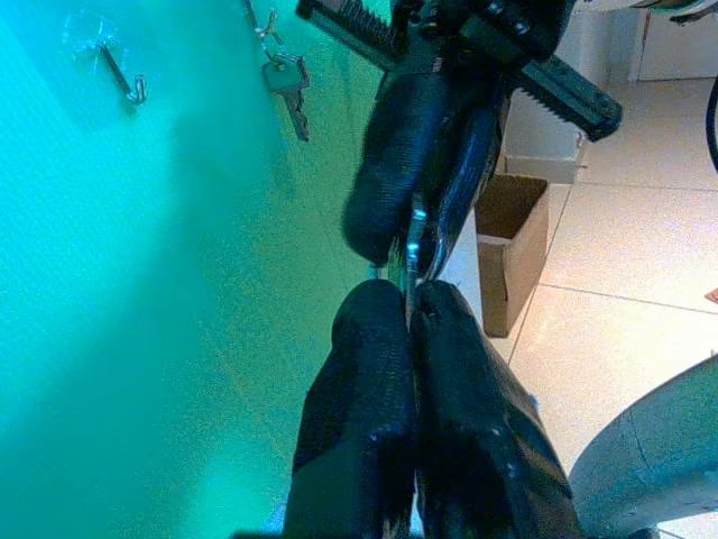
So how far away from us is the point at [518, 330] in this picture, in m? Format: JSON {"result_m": 1.09}
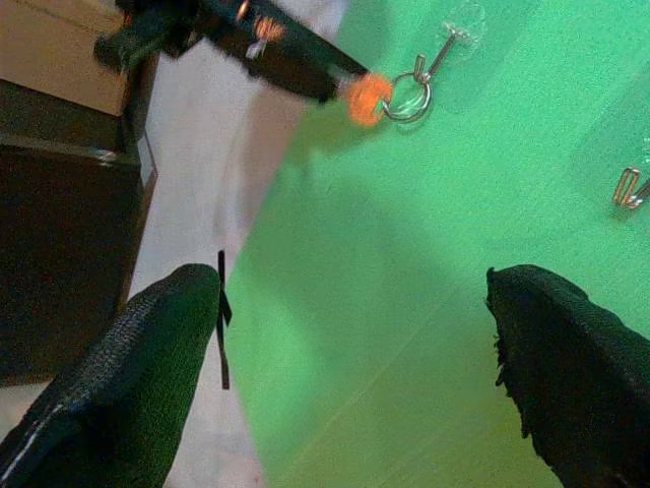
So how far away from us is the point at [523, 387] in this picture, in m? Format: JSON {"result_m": 0.09}
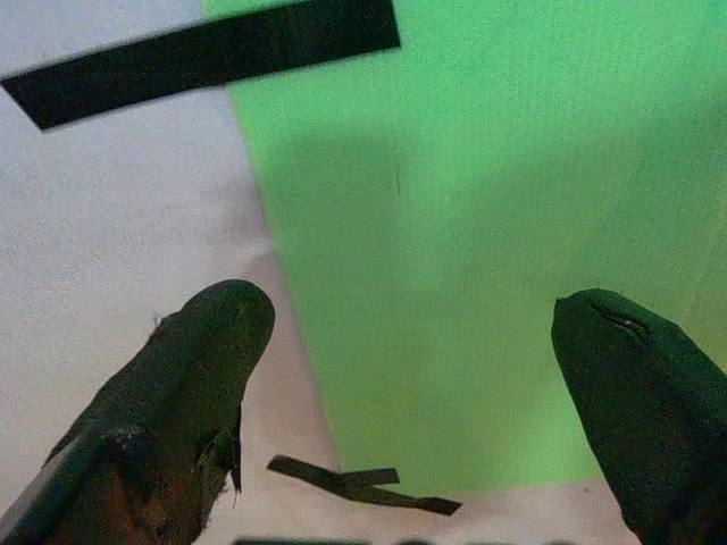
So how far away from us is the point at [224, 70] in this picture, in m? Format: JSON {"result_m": 0.13}
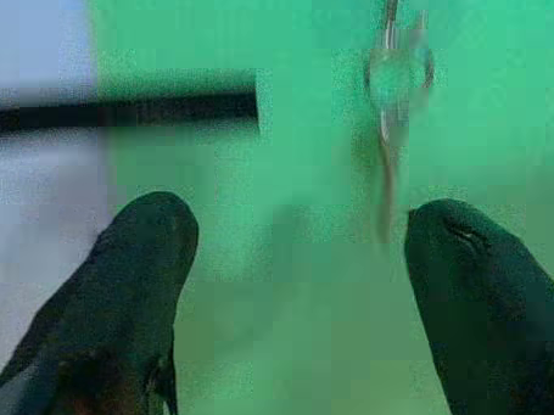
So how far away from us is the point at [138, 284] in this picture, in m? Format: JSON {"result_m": 0.07}
